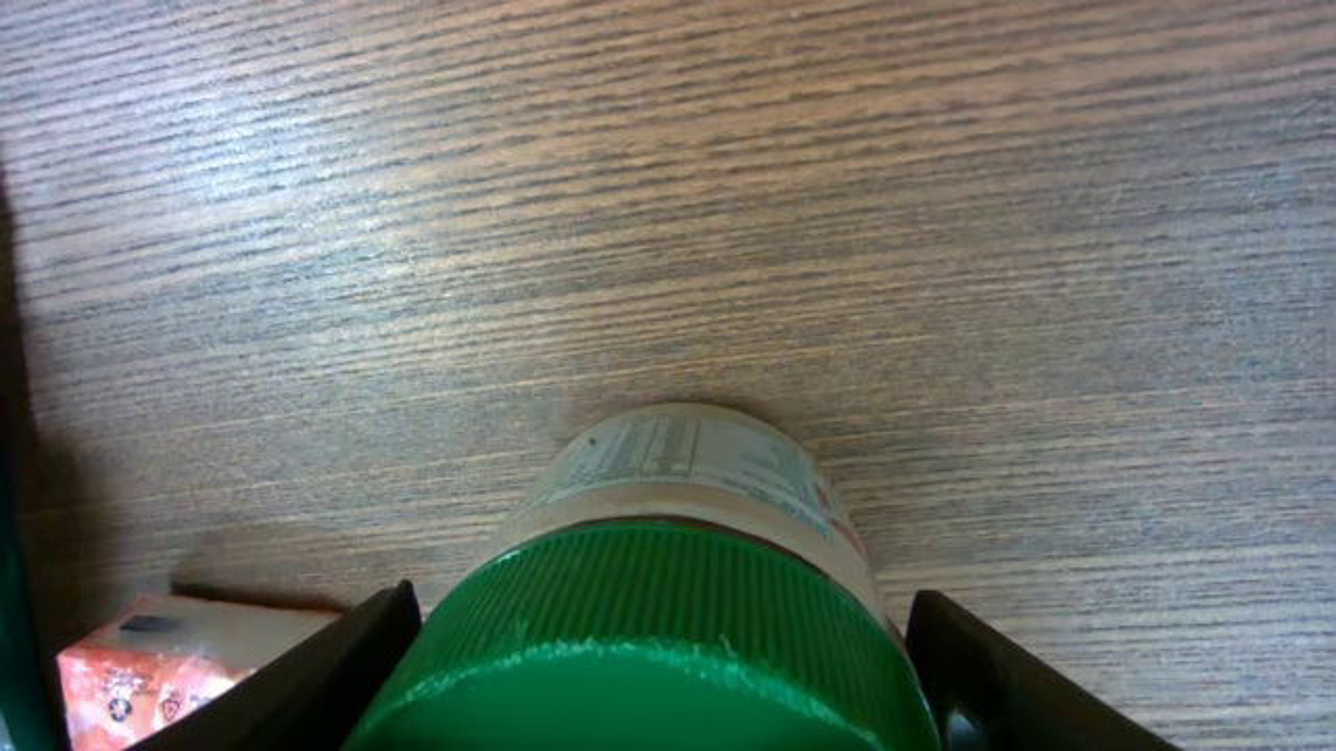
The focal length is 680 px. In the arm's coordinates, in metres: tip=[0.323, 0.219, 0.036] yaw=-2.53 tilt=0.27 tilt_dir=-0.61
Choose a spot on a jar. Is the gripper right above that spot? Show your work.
Jar: at (679, 470)
Where the gripper would land: (682, 501)
Offset right in the picture ~ 0.002 m
Offset up in the picture ~ 0.020 m
Picture right, in the arm's axes = (cos(yaw), sin(yaw)) = (cos(-2.53), sin(-2.53)) = (-0.819, -0.574)
Picture up, in the arm's axes = (-sin(yaw), cos(yaw)) = (0.574, -0.819)
Move = offset right * picture right + offset up * picture up = 0.002 * (-0.819, -0.574) + 0.020 * (0.574, -0.819) = (0.010, -0.018) m
New position = tip + move = (0.323, 0.219) + (0.010, -0.018) = (0.333, 0.201) m
Distance to move = sqrt(0.010**2 + (-0.018)**2) = 0.021 m
Lined up (within 0.02 m)? 0.021 >= 0.02, so no
